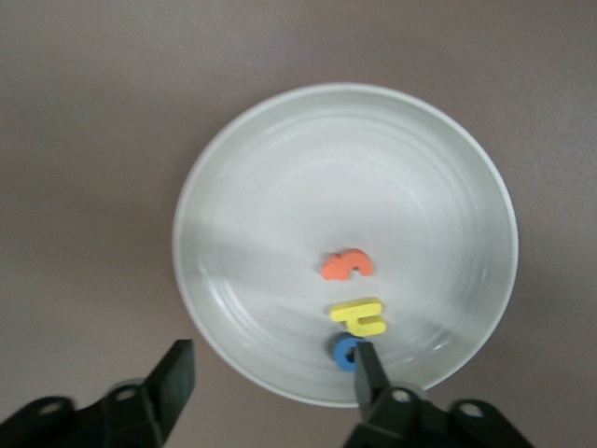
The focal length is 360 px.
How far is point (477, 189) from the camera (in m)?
0.200
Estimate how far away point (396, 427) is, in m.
0.095
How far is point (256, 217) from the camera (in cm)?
22.9
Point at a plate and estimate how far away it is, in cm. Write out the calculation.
Position in the image: (328, 168)
Endpoints: (178, 284), (510, 201)
Size in the image = sqrt((510 - 178)^2 + (284 - 201)^2) = 342 px
Real size ≈ 19.9 cm
Distance = focal length * real size / size in the image = 360 * 19.9 / 342 = 20.9 cm
